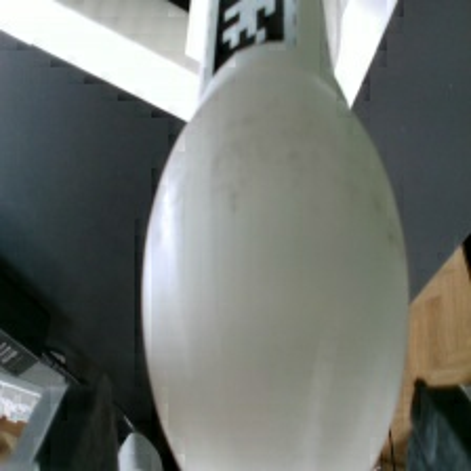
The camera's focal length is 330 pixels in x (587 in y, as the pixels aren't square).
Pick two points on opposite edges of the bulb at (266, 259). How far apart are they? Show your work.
Actual size ≈ 4.9 cm
Edge pixels: (146, 259), (404, 259)
Size in the image = 404 - 146 = 258 px
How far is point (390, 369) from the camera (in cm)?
5.9
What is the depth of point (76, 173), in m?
0.265
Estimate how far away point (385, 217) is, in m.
0.060
